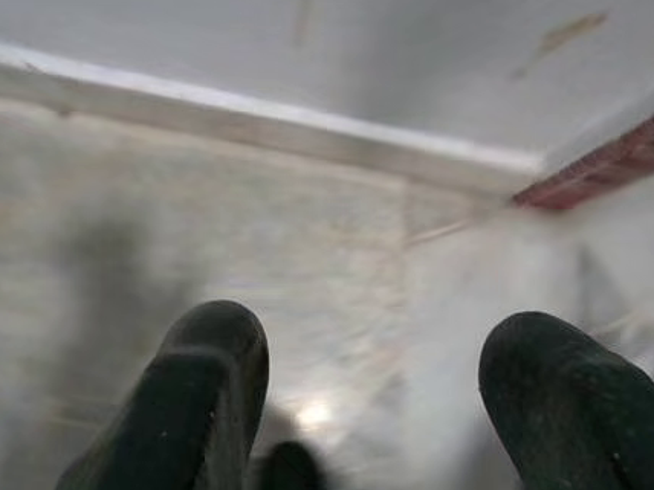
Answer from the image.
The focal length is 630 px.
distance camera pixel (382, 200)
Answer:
Pixel (382, 200) appears at a camera distance of 68.7 cm.
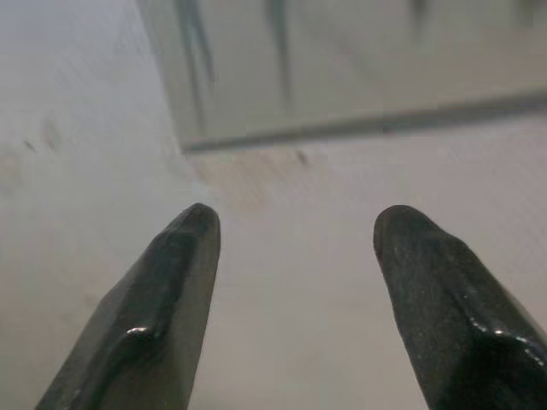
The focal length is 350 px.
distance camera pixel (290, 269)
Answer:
Pixel (290, 269) appears at a camera distance of 25.4 cm.
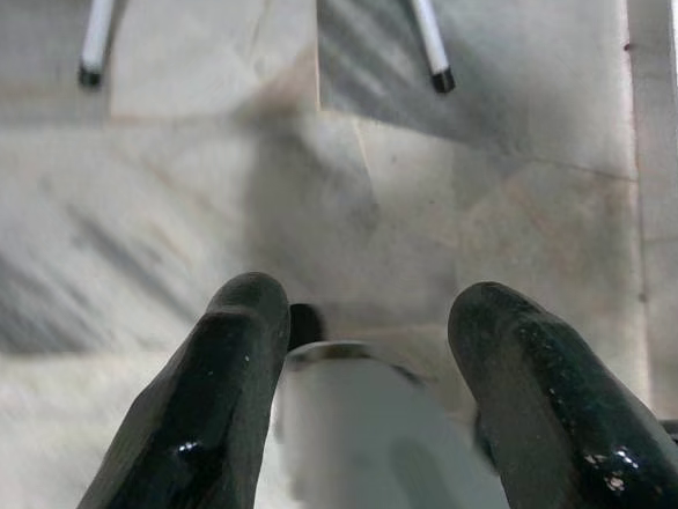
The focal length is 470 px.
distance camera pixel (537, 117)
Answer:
Pixel (537, 117) appears at a camera distance of 70.6 cm.
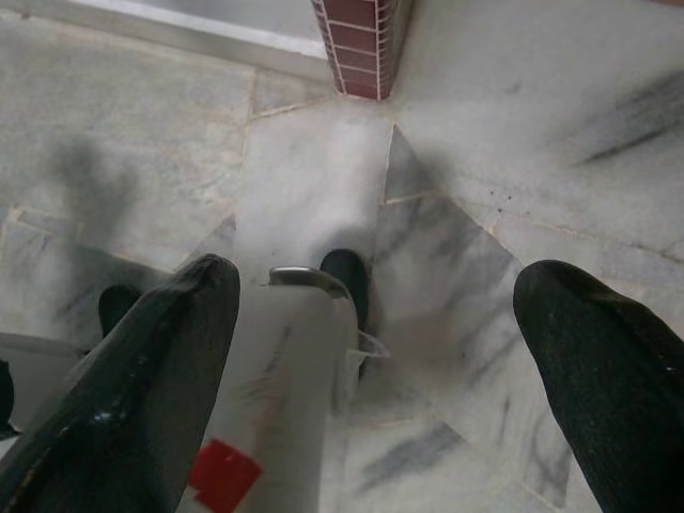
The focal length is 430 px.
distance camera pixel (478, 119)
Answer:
Pixel (478, 119) appears at a camera distance of 59.6 cm.
